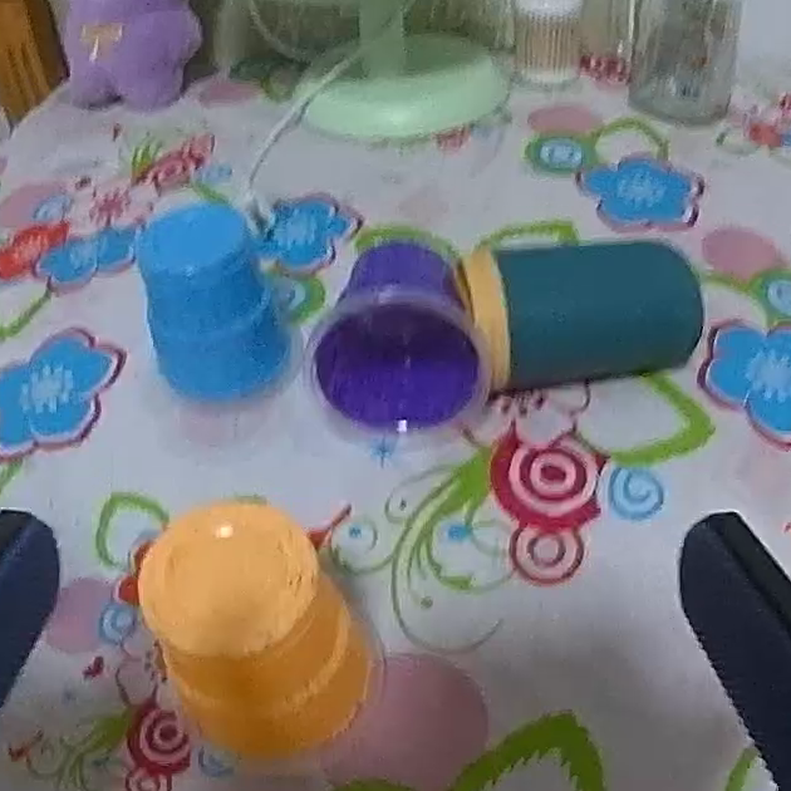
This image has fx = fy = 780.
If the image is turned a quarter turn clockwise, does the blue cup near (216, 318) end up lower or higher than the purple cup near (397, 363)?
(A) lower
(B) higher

B

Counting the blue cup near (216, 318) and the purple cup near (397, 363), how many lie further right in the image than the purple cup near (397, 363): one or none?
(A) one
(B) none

B

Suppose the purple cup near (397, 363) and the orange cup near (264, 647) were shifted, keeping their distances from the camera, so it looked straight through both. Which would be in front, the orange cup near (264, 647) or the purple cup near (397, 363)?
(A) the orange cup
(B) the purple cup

A

